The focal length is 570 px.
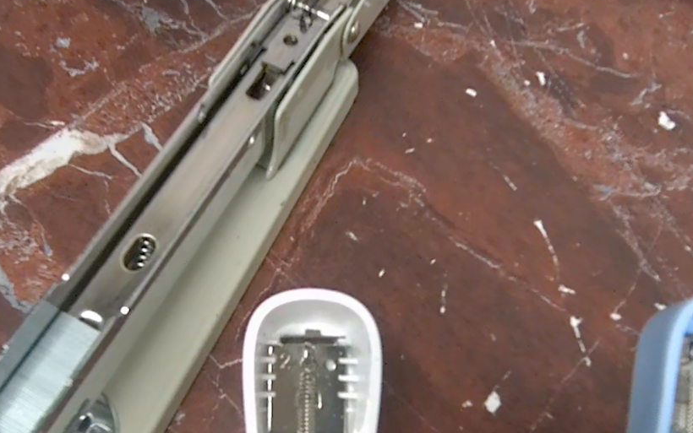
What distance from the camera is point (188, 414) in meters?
0.133

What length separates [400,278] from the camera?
0.162 m

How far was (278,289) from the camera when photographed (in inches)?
6.09

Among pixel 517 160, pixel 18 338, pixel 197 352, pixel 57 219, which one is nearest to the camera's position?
pixel 18 338

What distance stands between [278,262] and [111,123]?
0.067 m

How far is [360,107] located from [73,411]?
123 mm

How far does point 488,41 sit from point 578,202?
0.063 metres

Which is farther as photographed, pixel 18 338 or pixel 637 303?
pixel 637 303

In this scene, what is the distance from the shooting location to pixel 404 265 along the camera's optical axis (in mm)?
164

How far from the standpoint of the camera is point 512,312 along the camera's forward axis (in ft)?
0.529

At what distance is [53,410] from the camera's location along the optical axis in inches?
3.94

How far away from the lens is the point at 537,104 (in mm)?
202

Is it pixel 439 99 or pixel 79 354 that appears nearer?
pixel 79 354

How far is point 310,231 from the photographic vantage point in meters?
0.165

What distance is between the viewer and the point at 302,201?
0.559 feet

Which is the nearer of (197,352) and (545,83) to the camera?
(197,352)

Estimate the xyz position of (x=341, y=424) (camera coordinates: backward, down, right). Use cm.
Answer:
(-11.5, 4.1, -0.1)

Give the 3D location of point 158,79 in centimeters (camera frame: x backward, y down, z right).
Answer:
(-18.7, -3.9, -6.0)

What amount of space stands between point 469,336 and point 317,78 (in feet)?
0.256

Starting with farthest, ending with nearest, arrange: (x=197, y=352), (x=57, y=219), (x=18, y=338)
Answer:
1. (x=57, y=219)
2. (x=197, y=352)
3. (x=18, y=338)

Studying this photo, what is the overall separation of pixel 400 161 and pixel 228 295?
0.227ft

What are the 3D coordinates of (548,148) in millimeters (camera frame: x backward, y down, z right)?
(-193, -18, 62)

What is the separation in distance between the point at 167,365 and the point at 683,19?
8.47 inches
